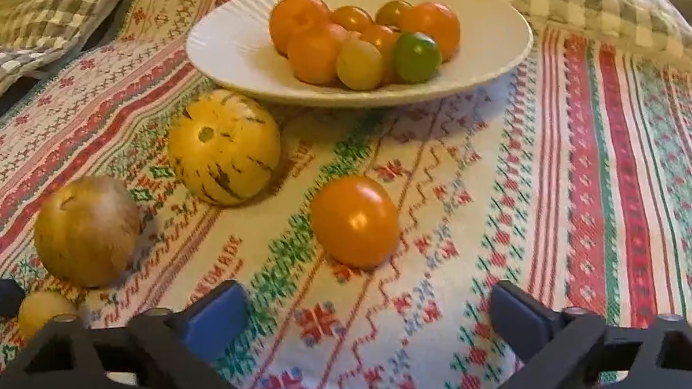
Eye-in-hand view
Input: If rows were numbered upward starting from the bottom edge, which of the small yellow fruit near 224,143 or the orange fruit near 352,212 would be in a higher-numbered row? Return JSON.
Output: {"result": "the small yellow fruit"}
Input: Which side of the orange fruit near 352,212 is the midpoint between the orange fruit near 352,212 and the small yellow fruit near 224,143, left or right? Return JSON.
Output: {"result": "left"}
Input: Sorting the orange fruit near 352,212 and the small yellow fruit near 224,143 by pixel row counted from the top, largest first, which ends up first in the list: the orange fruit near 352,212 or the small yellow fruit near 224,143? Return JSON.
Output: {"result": "the orange fruit"}
